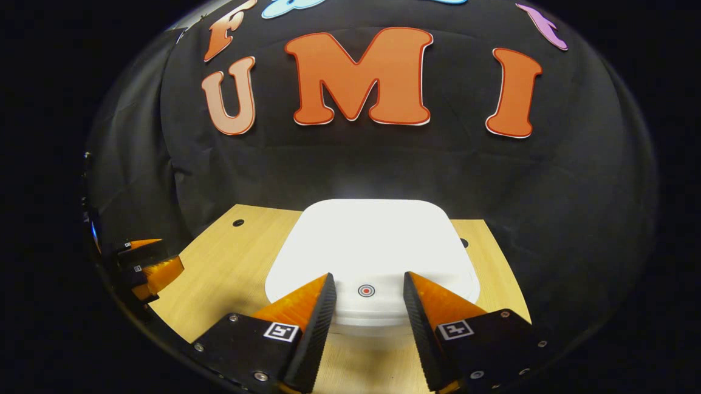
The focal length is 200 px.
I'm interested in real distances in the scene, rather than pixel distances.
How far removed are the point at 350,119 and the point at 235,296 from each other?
1.990ft

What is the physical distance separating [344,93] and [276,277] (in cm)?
45.2

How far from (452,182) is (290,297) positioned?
0.56 meters

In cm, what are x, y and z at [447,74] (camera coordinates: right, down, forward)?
(21.9, -32.4, 32.9)

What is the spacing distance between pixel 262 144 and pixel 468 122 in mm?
613

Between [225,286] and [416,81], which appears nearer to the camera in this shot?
[416,81]

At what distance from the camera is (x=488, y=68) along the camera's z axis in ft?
0.91

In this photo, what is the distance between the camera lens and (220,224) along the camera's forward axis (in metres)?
0.68

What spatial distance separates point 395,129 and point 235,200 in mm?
777

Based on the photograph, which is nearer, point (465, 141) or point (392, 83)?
point (392, 83)

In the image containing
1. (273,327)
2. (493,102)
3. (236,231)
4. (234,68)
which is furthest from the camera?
(236,231)

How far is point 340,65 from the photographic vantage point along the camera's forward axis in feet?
1.20

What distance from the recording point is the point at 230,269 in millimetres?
469

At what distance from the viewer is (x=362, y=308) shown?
13.3cm

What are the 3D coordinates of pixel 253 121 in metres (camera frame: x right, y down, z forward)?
(-0.311, -0.266, 0.524)

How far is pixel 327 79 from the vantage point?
397mm

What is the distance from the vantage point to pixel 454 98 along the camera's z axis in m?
0.37

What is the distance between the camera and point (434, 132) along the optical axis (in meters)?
0.44

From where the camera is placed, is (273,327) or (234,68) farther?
(234,68)

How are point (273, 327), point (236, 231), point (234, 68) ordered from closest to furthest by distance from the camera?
1. point (273, 327)
2. point (234, 68)
3. point (236, 231)

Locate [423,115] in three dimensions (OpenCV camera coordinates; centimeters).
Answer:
(17.5, -22.7, 41.6)

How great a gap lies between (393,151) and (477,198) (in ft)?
1.10

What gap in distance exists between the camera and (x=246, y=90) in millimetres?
450
